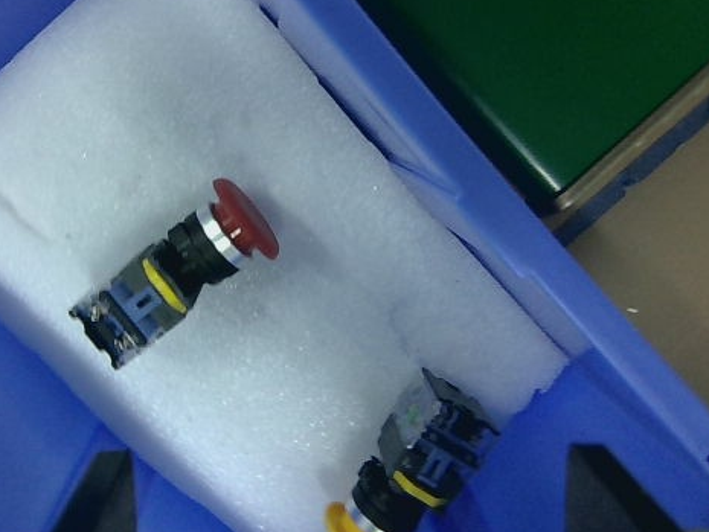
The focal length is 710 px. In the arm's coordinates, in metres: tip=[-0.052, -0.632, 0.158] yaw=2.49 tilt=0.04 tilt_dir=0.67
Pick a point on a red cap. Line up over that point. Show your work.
Red cap: pixel (240, 217)
Where the gripper would land: (322, 307)
Error right in the picture: about -0.032 m
Error up in the picture: about 0.041 m
Picture right, in the arm's axes = (cos(yaw), sin(yaw)) = (cos(2.49), sin(2.49)) = (-0.795, 0.606)
Picture up, in the arm's axes = (-sin(yaw), cos(yaw)) = (-0.606, -0.795)
Move = error right * picture right + error up * picture up = -0.032 * (-0.795, 0.606) + 0.041 * (-0.606, -0.795) = (0.001, -0.052) m
Target = tip + move = (-0.052, -0.632) + (0.001, -0.052) = (-0.051, -0.684) m
Length of the move = sqrt(0.001^2 + (-0.052)^2) = 0.052 m
Lined up to begin with (within 0.02 m)? 0.052 >= 0.02, so no
